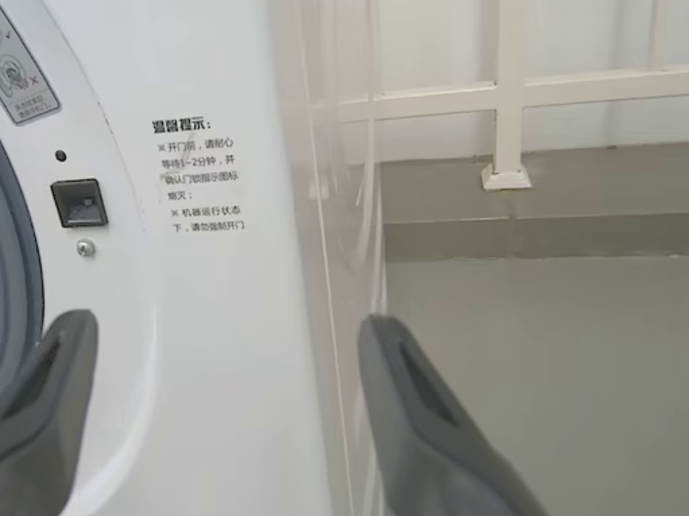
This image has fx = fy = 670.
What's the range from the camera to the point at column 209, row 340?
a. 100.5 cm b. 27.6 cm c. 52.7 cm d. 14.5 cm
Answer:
b.
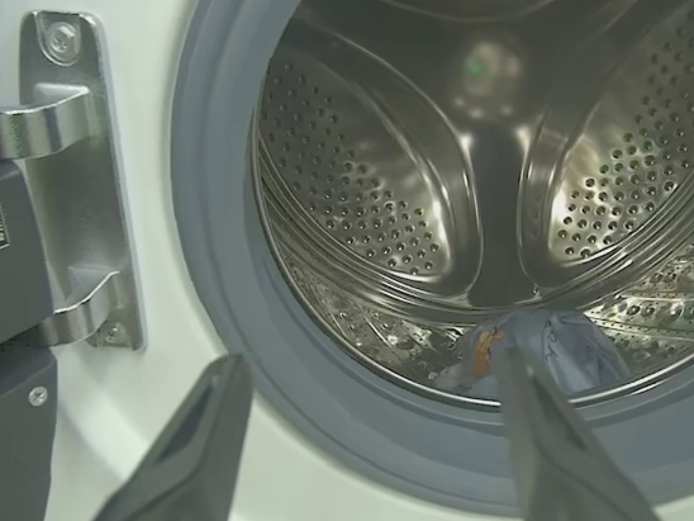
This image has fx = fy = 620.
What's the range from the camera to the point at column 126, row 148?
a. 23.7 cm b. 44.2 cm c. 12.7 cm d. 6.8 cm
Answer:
a.
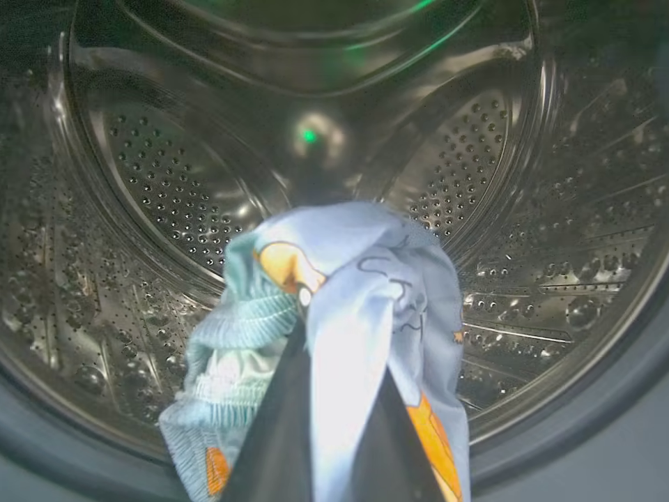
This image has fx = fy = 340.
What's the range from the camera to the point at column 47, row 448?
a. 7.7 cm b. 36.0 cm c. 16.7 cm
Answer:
c.
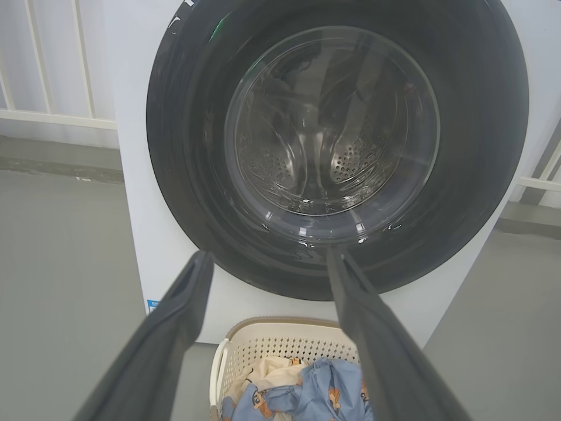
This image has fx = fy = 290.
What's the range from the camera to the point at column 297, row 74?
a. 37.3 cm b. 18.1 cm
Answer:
a.
